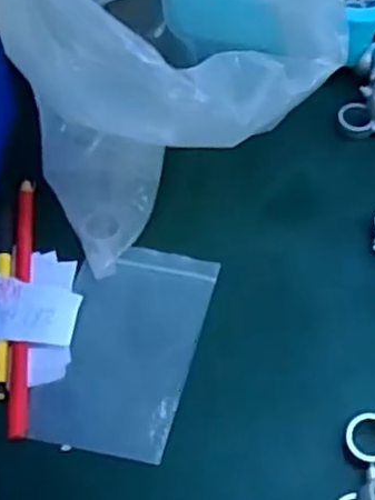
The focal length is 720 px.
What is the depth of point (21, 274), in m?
0.411
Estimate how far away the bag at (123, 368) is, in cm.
40.6
